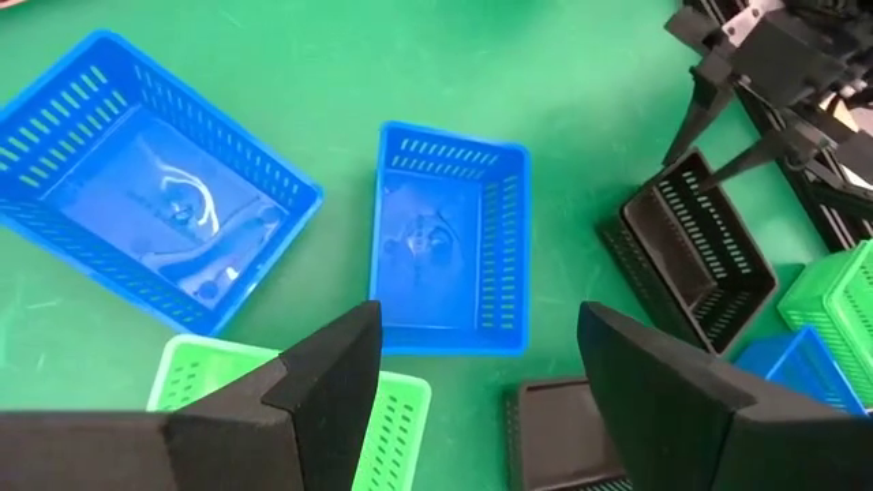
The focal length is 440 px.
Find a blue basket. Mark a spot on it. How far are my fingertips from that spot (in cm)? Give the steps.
Where the fingertips would meet: pixel (481, 326), depth: about 11.0 cm
Blue basket: pixel (150, 184), depth: about 28.8 cm
Ahead = object depth - fingertip depth = 28.8 - 11.0 = 17.8 cm
Right of the fingertips: about -20.1 cm
Down from the fingertips: about -6.2 cm
Total distance = sqrt(ahead^2 + right^2 + down^2) = sqrt(17.8^2 + (-20.1)^2 + (-6.2)^2) = 27.6 cm
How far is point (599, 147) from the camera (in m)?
0.424
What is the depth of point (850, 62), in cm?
26.8
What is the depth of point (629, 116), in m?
0.443
